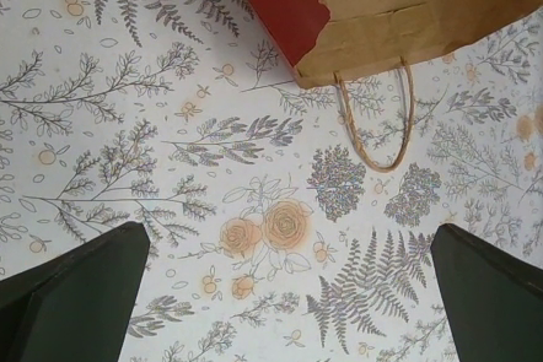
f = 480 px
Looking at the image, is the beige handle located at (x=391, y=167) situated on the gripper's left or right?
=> Right.
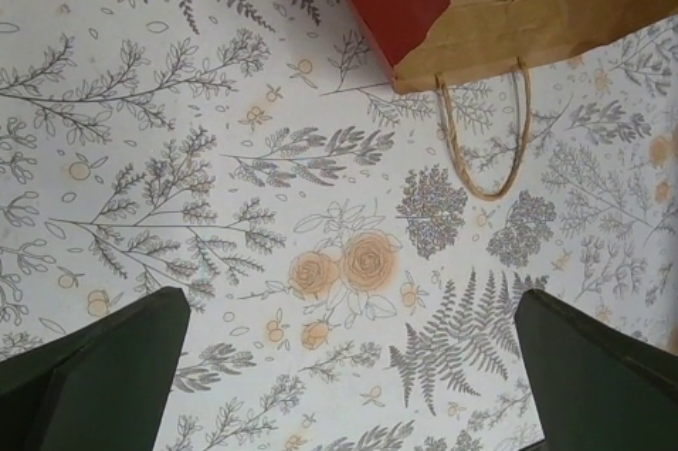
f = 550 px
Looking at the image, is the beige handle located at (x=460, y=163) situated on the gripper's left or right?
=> Right.
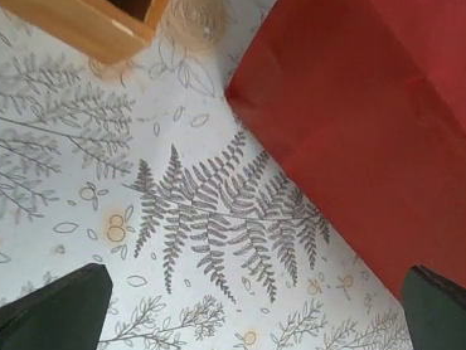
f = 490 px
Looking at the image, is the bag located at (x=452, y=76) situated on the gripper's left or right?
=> Right.
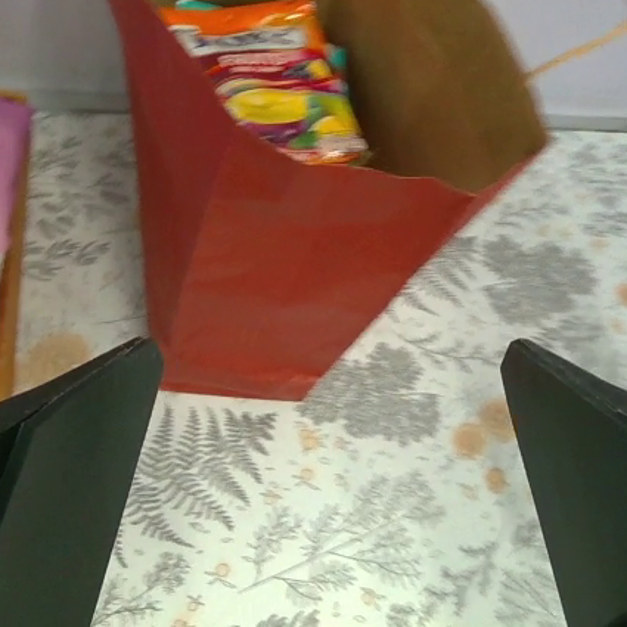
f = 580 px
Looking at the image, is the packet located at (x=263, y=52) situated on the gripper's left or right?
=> Left.
